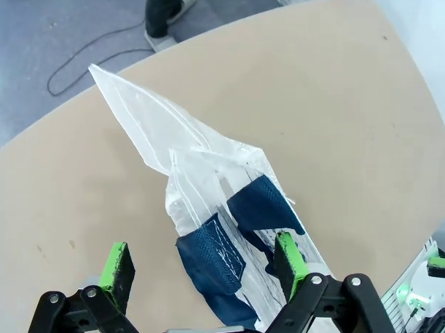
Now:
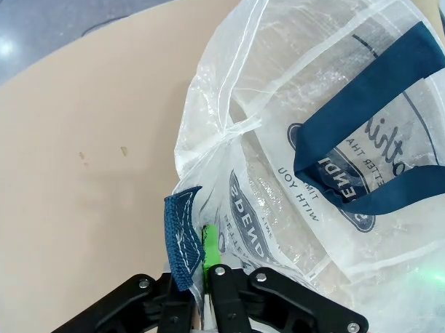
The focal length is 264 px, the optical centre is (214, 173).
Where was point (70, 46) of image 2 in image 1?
[12, 144]
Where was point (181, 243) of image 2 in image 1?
on the gripper
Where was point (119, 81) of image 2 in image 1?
[58, 178]
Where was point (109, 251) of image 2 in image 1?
hidden
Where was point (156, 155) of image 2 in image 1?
[100, 248]
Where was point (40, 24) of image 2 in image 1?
[7, 69]
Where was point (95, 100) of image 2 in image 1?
[40, 199]
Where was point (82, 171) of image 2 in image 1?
[42, 263]
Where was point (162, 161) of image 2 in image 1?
[106, 253]
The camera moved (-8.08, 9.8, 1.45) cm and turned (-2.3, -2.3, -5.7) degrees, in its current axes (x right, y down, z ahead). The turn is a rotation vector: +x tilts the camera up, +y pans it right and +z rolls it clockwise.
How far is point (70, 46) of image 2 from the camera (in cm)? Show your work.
Same point in image 1: (12, 144)
Lens distortion: too large to triangulate
Depth by eye ≈ 31.9 cm
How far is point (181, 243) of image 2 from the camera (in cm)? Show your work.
Same point in image 1: it moves with the camera, so can't triangulate
Depth by eye ≈ 10.9 cm
